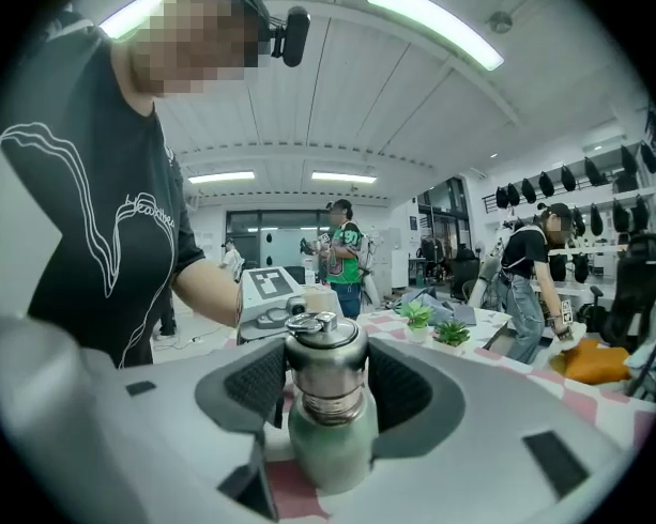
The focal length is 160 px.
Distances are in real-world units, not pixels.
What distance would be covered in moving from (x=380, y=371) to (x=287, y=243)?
445.7 cm

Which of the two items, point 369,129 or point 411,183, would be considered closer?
point 369,129

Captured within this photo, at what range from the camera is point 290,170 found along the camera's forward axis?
2.89 metres

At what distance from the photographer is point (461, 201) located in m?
5.06

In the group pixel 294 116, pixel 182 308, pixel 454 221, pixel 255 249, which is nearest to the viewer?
pixel 294 116

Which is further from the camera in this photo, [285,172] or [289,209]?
[289,209]

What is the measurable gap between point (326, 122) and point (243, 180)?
2.22 metres

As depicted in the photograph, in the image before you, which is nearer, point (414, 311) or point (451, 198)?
point (414, 311)

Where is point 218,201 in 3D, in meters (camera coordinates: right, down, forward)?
(-2.879, -1.600, 3.639)

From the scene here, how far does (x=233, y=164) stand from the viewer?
2.42 meters

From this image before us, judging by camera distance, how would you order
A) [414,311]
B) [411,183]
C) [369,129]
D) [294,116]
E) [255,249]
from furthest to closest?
1. [255,249]
2. [411,183]
3. [369,129]
4. [294,116]
5. [414,311]

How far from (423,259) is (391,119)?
13.216 ft

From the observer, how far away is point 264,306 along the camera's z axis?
7.28 inches

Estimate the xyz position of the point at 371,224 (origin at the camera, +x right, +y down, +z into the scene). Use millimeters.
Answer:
(1245, -1079, 4432)

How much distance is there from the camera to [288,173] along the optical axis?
3.01m

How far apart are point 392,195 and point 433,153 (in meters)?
1.95

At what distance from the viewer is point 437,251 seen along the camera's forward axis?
4532 mm

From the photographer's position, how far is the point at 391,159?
2.51m

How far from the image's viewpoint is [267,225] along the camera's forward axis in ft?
13.87

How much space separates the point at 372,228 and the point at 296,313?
4.28 meters

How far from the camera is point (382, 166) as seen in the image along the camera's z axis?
2528 millimetres

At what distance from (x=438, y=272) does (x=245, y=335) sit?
5.70m

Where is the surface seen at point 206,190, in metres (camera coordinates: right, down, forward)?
(-2.970, -1.738, 3.190)
